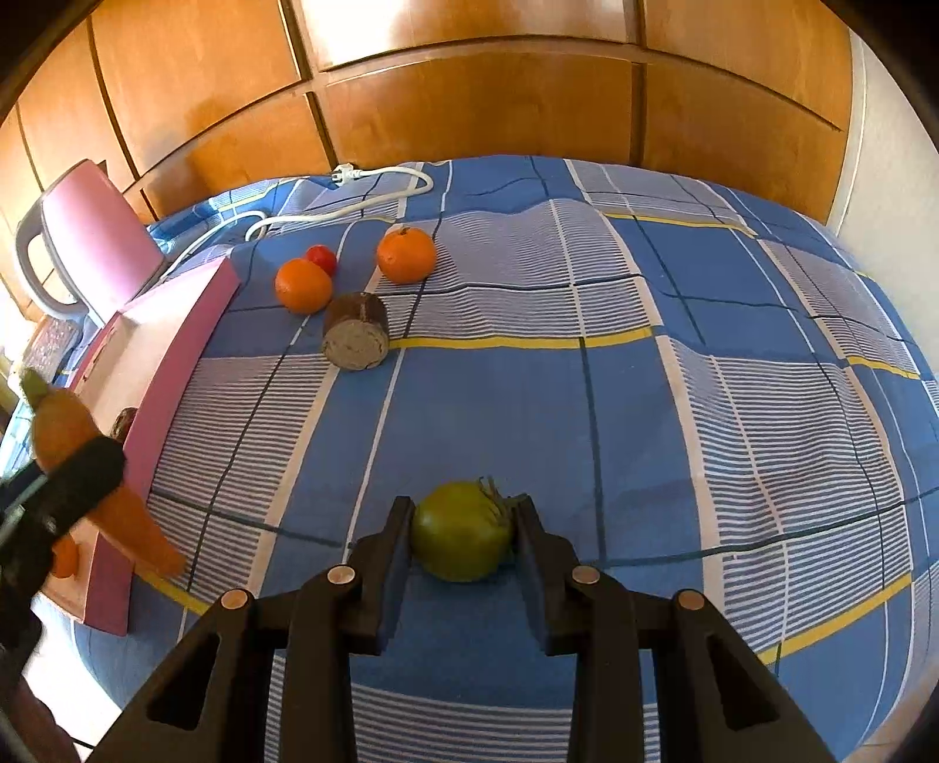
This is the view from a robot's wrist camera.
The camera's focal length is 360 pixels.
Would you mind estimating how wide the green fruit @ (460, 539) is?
about 0.03 meters
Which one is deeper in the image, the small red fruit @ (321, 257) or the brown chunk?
the small red fruit
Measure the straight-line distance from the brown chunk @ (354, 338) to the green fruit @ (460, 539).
about 0.11 meters
